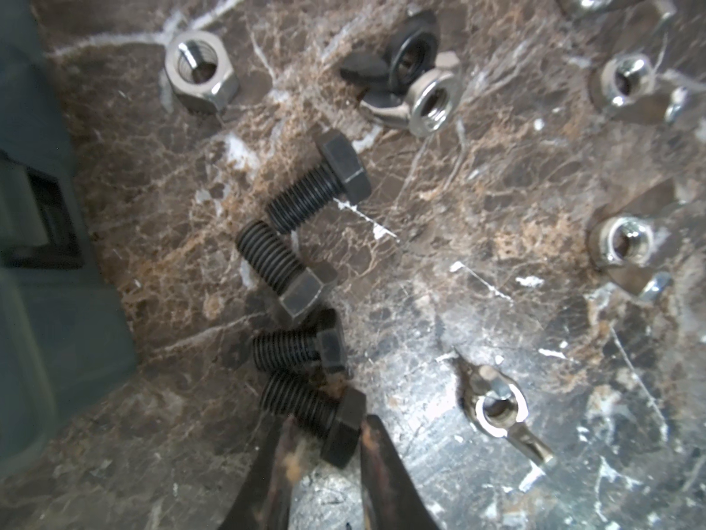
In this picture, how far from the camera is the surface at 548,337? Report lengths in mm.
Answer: 121 mm
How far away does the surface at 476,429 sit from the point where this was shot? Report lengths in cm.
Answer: 11.6 cm
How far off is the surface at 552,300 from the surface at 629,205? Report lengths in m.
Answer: 0.042 m
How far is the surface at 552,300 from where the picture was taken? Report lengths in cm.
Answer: 12.1 cm
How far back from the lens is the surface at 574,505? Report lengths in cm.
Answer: 12.1 cm
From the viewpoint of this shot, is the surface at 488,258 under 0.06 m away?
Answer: no
